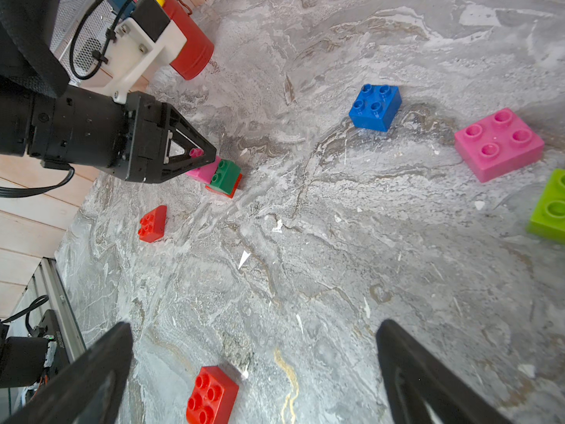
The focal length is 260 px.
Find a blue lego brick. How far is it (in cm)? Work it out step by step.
Location: (378, 101)
Edge pixels: (357, 96), (394, 116)
Apparent size = √((394 − 357)² + (116 − 96)²) = 42 px
Real size ≈ 3.7 cm
Distance from the camera = focal length × real size / apparent size = 260 × 3.7 / 42 = 22.9 cm
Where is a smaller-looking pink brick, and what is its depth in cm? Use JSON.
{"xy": [497, 145], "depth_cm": 16.5}
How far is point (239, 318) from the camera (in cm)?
25.3
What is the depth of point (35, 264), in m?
0.638
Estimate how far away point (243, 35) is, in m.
0.479
